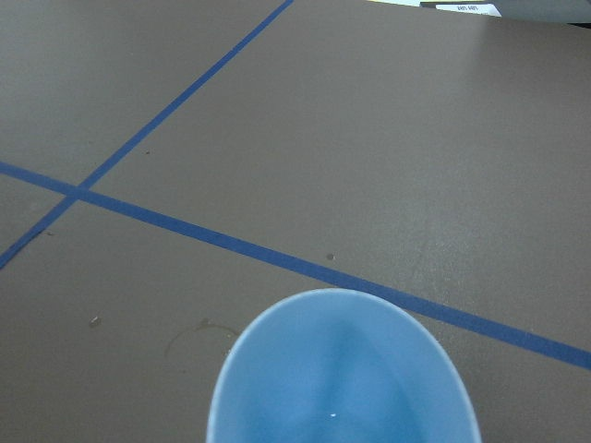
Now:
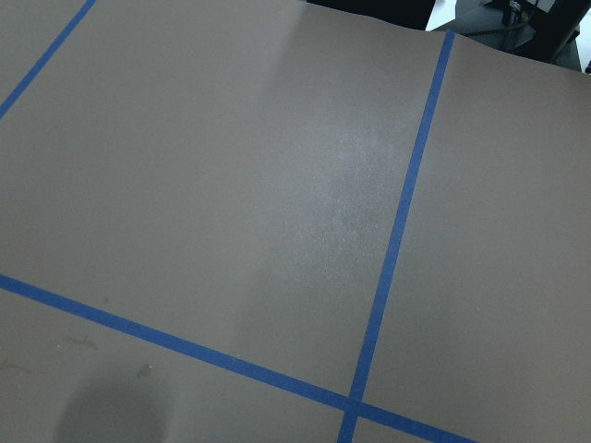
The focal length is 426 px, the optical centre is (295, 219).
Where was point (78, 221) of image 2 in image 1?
[282, 178]
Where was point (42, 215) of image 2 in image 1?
[240, 172]
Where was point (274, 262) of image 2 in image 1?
[540, 225]
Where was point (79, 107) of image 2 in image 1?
[270, 87]
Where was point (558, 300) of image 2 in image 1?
out of view
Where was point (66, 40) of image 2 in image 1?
[250, 42]
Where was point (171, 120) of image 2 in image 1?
[370, 97]
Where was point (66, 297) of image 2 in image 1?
[279, 252]
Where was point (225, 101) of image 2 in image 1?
[426, 84]
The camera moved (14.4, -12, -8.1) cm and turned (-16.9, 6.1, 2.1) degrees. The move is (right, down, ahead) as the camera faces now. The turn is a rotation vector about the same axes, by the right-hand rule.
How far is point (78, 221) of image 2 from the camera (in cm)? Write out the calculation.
In image 1: (282, 178)
Lens distortion: small
Corrected for the turn = (282, 178) rotated by (16.9, -6.1, -2.1) degrees = (229, 44)
Disparity in y = 44 − 221 = -177 px
Pixels from centre = 44 − 219 = -175 px
Depth = (focal length × move down − pixels from centre × move ahead) / disparity = (426 × (-12) − (-175) × (-8.1)) / (-177) = (-5112 − 1417.5) / (-177) = -6529.5 / (-177) = 36.9 cm
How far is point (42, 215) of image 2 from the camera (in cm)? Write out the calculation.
In image 1: (240, 172)
Lens distortion: small
Corrected for the turn = (240, 172) rotated by (16.9, -6.1, -2.1) degrees = (182, 37)
Disparity in y = 37 − 215 = -178 px
Pixels from centre = 37 − 219 = -182 px
Depth = (focal length × move down − pixels from centre × move ahead) / disparity = (426 × (-12) − (-182) × (-8.1)) / (-178) = (-5112 − 1474.2) / (-178) = -6586.2 / (-178) = 37.0 cm
